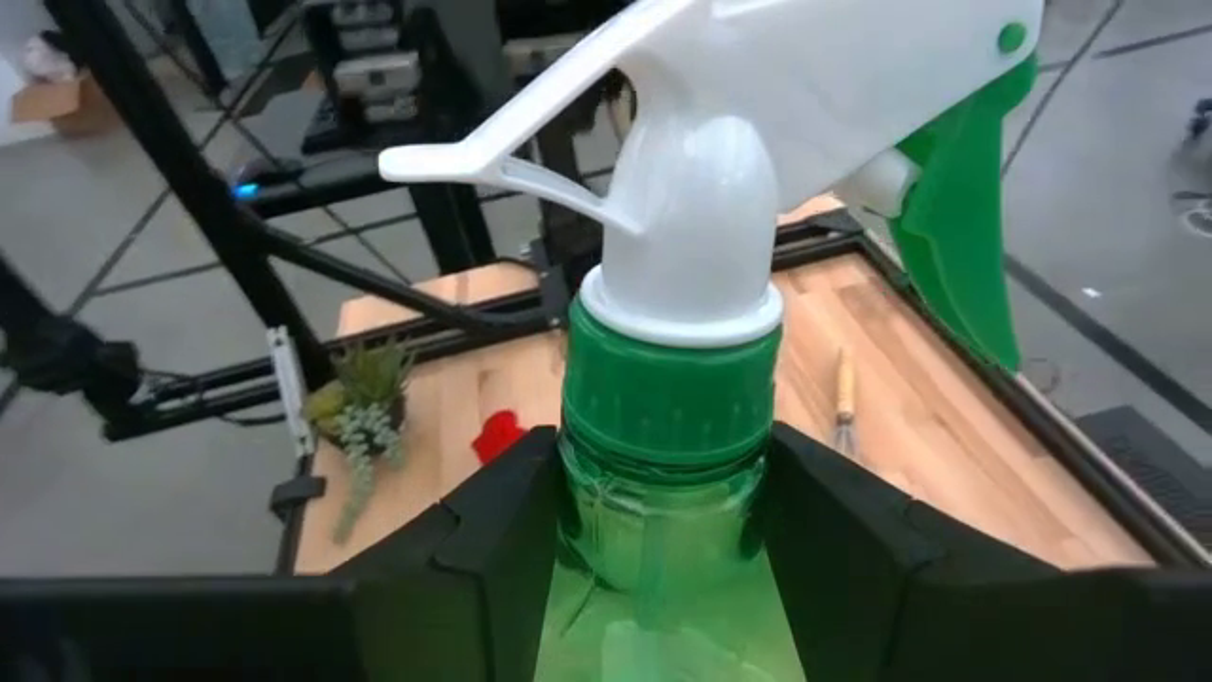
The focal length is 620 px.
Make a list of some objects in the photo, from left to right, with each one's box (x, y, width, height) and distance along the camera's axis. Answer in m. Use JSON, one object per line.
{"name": "cardboard box", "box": [11, 72, 110, 64], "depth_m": 4.546}
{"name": "green succulent plant", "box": [303, 345, 110, 95], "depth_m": 0.645}
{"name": "green succulent plant", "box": [333, 404, 70, 140], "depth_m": 0.641}
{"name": "wooden handled tool", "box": [833, 347, 25, 110], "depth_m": 0.611}

